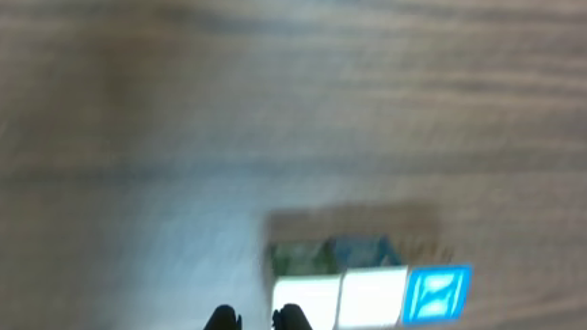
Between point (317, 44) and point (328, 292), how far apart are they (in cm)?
10.9

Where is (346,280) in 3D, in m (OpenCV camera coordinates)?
(0.023, 0.052, 0.201)

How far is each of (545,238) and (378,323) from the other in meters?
0.108

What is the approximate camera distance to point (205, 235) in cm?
21.1

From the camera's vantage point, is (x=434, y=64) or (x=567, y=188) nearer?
(x=434, y=64)

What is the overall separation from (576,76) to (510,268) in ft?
0.345

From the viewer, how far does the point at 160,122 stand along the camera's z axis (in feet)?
0.611

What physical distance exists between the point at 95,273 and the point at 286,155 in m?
0.111

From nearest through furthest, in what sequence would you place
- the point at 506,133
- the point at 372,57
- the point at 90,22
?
the point at 90,22, the point at 372,57, the point at 506,133

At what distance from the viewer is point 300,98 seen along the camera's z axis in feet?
0.637

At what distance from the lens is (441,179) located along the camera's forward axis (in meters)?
0.223

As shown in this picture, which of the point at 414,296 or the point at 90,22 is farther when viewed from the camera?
the point at 414,296

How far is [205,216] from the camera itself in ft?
0.681

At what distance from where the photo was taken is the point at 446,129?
0.213m

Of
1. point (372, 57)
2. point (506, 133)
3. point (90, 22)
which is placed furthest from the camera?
point (506, 133)

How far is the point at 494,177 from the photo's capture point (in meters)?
0.228

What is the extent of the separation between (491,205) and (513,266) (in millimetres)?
45

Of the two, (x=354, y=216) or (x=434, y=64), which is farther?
(x=354, y=216)

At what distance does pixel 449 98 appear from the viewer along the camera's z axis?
0.207 meters

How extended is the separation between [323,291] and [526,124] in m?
0.125

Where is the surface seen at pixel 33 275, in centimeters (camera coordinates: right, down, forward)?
(-12.7, 5.4, 20.2)

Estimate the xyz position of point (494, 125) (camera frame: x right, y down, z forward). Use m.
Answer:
(0.094, -0.018, 0.217)

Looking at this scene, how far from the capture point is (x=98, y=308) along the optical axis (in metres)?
0.216
